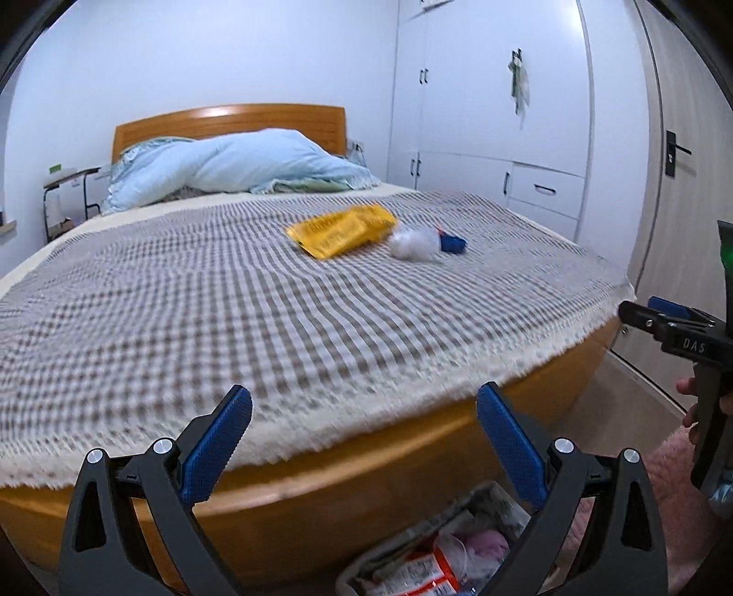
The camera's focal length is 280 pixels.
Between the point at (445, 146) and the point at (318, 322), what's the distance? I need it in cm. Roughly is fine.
My estimate is 185 cm.
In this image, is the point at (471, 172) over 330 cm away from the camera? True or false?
false
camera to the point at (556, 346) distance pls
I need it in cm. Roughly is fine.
I'd estimate 23 cm.
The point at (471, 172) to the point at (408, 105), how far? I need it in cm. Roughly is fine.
Roughly 90 cm in a straight line.
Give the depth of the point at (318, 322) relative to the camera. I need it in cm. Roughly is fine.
Somewhere near 21 cm.
